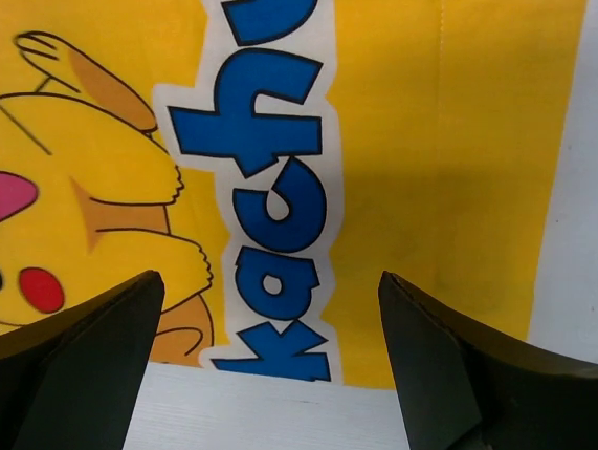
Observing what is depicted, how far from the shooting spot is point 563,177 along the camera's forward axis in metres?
0.172

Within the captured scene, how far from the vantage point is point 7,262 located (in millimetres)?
253

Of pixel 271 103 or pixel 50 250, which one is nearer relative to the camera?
pixel 271 103

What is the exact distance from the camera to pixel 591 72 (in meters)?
0.155

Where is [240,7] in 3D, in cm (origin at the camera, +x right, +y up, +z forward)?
(-2.4, 8.7, 16.6)

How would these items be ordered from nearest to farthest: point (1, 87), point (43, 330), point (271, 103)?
point (43, 330)
point (271, 103)
point (1, 87)

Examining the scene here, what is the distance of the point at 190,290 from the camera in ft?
0.767

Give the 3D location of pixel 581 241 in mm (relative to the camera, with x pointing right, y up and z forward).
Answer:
(124, -7, 182)

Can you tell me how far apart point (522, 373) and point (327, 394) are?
206 millimetres

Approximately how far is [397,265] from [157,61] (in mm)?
146

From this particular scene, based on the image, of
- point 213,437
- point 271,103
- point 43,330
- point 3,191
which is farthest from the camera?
point 213,437

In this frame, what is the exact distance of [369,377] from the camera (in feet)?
0.779

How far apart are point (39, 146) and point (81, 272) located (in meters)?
0.078

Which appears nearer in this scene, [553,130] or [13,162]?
[553,130]

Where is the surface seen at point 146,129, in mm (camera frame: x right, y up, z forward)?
(-73, 46, 195)

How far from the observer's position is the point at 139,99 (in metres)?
0.190

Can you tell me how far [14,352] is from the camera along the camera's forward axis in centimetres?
7.3

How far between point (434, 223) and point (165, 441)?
0.259 meters

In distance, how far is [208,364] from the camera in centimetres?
25.8

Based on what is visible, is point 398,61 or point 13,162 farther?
point 13,162

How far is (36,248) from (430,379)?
241mm

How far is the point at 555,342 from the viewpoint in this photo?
20.5 centimetres

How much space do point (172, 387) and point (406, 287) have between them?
212 millimetres
